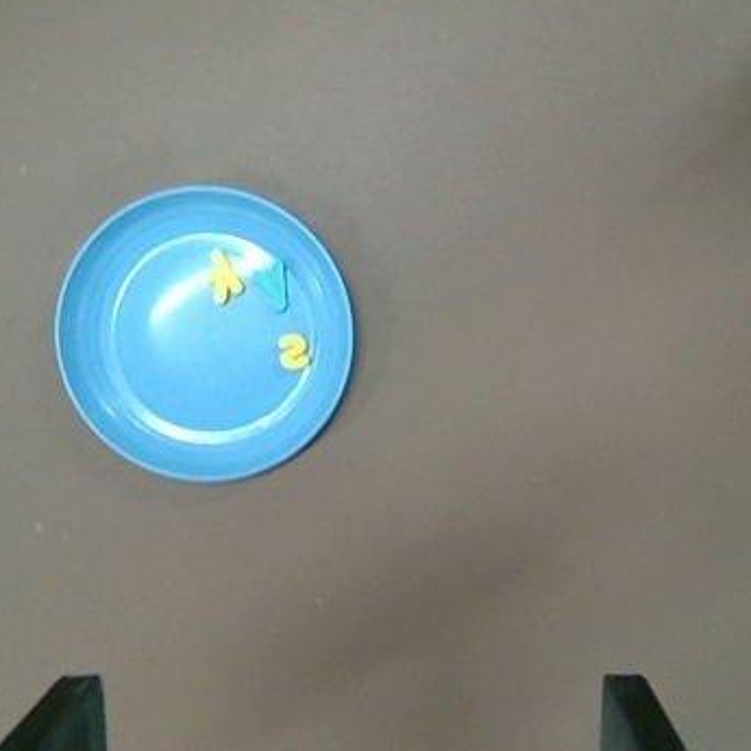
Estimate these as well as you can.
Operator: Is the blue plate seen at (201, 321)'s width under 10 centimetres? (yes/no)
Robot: No.
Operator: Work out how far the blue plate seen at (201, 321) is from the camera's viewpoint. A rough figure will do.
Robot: Somewhere near 58 centimetres.
